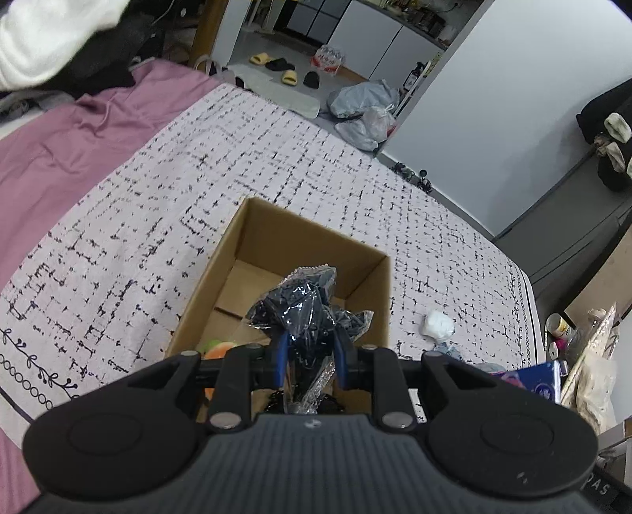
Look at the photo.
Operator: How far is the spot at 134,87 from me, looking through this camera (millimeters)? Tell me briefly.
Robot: From the viewpoint of this photo, the spot at 134,87 is 432 millimeters away.
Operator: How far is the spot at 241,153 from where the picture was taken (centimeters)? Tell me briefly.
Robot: Looking through the camera, the spot at 241,153 is about 44.4 centimeters away.
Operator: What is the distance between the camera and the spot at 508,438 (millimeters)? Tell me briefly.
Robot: From the viewpoint of this photo, the spot at 508,438 is 46 millimeters away.
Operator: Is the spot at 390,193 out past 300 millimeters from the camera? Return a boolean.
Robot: True
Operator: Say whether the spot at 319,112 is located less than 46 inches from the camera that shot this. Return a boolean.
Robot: False
